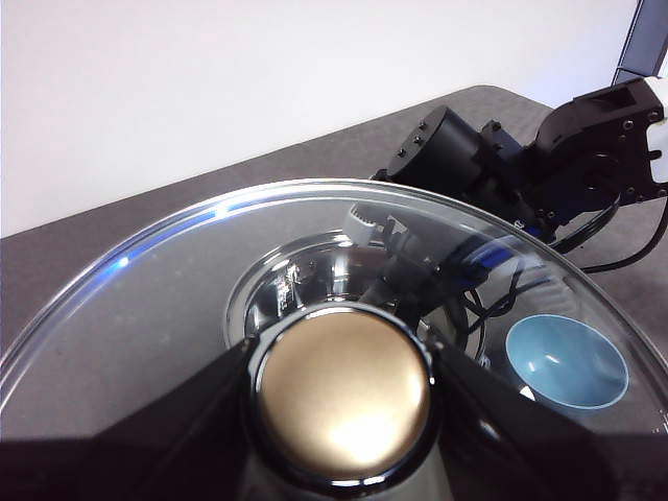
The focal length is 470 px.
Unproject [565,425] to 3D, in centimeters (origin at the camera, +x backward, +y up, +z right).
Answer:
(-8.3, -3.0, 3.9)

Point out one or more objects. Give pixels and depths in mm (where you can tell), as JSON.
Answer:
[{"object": "plate", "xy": [567, 360], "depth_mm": 467}, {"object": "lid", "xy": [187, 302]}]

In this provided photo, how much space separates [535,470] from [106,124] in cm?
82.7

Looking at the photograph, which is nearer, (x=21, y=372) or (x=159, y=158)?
(x=21, y=372)

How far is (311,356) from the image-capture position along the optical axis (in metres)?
0.11

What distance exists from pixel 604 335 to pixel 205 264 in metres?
0.16

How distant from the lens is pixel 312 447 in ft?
0.31

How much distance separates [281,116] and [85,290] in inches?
31.74

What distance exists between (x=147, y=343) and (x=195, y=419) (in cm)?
11.4

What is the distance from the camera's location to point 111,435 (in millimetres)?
80

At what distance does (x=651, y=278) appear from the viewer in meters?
0.65

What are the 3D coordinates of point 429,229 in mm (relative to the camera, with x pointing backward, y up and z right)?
(-218, 10, 40)

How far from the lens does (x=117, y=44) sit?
2.311 feet

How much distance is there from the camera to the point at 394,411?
0.10 metres

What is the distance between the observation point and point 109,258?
18.1cm

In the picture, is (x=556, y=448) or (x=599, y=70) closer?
(x=556, y=448)

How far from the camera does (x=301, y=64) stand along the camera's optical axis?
2.933ft

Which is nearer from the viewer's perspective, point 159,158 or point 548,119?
point 548,119
